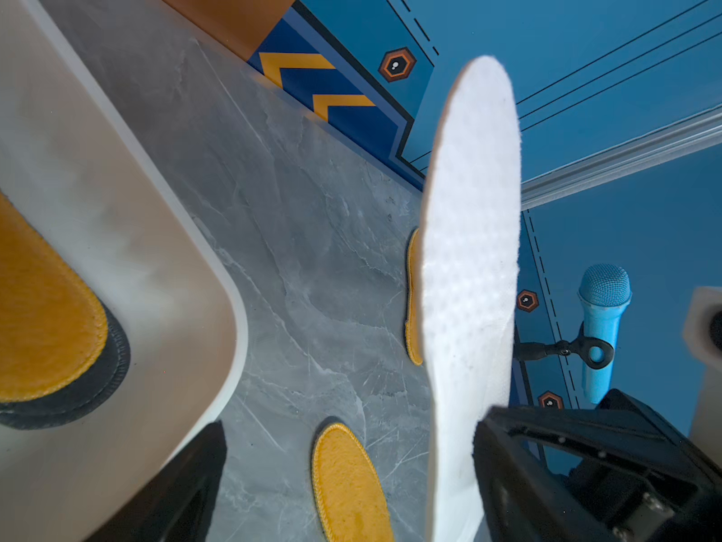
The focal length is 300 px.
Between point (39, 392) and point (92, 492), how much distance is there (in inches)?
1.95

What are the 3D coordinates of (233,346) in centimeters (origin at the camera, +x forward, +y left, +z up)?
(17.3, 7.4, -4.1)

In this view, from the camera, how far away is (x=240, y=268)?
26.6 centimetres

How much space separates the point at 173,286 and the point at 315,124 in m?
0.291

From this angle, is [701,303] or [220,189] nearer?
[701,303]

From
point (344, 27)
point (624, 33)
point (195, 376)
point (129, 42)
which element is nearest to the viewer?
point (195, 376)

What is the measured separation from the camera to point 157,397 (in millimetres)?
176

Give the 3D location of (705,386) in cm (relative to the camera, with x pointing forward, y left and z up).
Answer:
(15.4, -16.9, -5.3)

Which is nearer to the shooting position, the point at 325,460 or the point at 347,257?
the point at 325,460

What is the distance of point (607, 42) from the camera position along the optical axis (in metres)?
0.382

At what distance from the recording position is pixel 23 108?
6.34 inches

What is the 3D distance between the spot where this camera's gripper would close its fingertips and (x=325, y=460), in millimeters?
224

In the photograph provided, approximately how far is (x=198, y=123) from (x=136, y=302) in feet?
0.530

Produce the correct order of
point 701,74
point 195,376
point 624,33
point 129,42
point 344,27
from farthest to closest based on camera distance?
point 701,74 → point 624,33 → point 344,27 → point 129,42 → point 195,376

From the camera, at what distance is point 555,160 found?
0.609m

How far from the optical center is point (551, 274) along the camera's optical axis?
652 millimetres

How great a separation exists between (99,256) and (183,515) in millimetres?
177

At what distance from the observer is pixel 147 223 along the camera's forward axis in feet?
0.569

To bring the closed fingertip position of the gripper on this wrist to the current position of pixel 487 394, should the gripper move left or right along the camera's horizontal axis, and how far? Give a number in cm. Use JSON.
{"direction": "right", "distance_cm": 6.2}

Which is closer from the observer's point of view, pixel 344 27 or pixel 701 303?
pixel 701 303

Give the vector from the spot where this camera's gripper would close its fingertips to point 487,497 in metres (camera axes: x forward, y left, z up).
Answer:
(0.000, -0.042, -0.017)

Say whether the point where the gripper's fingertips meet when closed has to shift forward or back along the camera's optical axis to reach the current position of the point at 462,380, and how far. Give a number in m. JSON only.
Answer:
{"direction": "forward", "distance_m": 0.029}

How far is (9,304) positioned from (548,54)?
54.6 cm

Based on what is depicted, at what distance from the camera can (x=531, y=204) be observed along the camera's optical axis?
0.683 meters

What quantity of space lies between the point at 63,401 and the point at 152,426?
4.2cm

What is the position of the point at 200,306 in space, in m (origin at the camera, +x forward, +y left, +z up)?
(0.188, 0.101, -0.021)

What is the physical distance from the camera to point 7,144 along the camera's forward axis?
16.3cm
